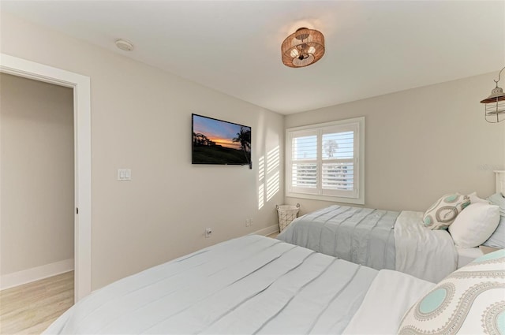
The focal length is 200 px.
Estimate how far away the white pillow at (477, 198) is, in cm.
200.2
